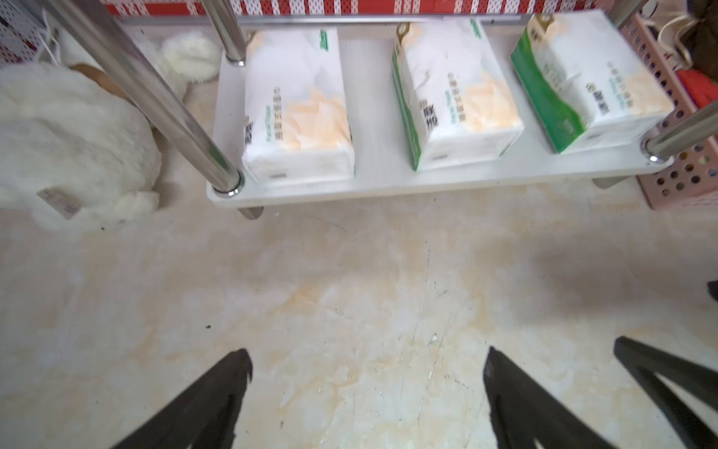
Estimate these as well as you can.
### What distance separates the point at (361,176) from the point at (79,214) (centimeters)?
Approximately 25.9 cm

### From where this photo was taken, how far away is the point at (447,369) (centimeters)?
Approximately 25.9 cm

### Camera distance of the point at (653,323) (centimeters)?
Approximately 28.3 cm

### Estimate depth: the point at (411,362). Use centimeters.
Approximately 26.0 cm

